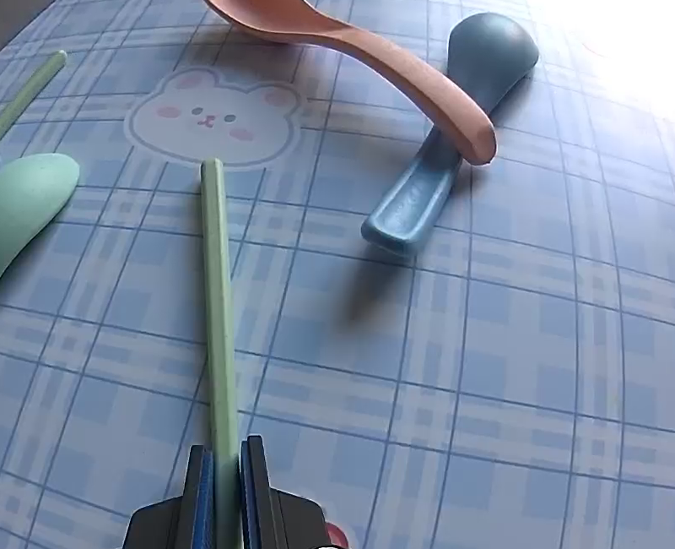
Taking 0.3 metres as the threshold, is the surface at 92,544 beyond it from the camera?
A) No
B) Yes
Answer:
A) No
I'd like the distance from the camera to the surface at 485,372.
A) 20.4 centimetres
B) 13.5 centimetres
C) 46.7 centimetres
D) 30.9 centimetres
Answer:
B) 13.5 centimetres
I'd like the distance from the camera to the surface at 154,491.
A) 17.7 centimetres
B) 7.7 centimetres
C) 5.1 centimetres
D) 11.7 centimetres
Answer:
D) 11.7 centimetres
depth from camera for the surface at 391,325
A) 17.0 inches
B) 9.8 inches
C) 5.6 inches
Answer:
C) 5.6 inches
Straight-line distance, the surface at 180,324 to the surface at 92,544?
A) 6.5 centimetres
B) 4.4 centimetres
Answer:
A) 6.5 centimetres
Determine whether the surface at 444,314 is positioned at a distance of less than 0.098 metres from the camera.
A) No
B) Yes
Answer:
A) No
